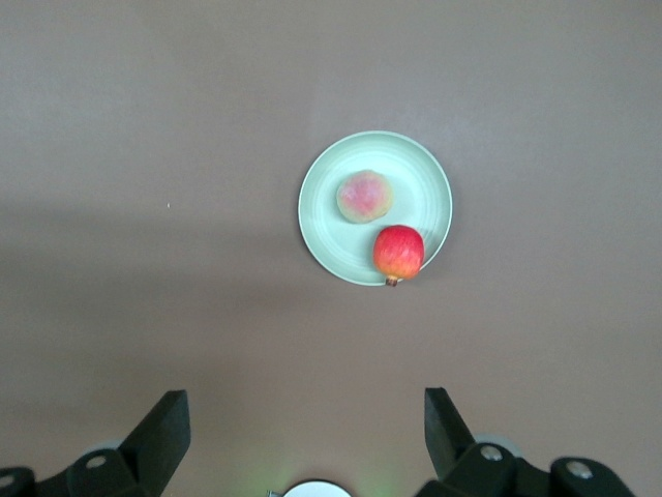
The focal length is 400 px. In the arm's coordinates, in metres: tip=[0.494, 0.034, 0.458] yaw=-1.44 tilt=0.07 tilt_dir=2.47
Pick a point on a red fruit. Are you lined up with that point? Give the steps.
Red fruit: at (398, 251)
Going straight down, the gripper lands at: (339, 239)
Offset right in the picture ≈ 0.083 m
Offset up in the picture ≈ -0.007 m
Picture right, in the arm's axes = (cos(yaw), sin(yaw)) = (cos(-1.44), sin(-1.44)) = (0.130, -0.991)
Picture up, in the arm's axes = (-sin(yaw), cos(yaw)) = (0.991, 0.130)
Move = offset right × picture right + offset up × picture up = 0.083 × (0.130, -0.991) + (-0.007) × (0.991, 0.130) = (0.004, -0.083) m
Goal = tip + move = (0.494, 0.034) + (0.004, -0.083) = (0.498, -0.049) m
Length of the move = √(0.004² + (-0.083)²) = 0.083 m
Lined up (within 0.02 m)? 0.083 ≥ 0.02, so no
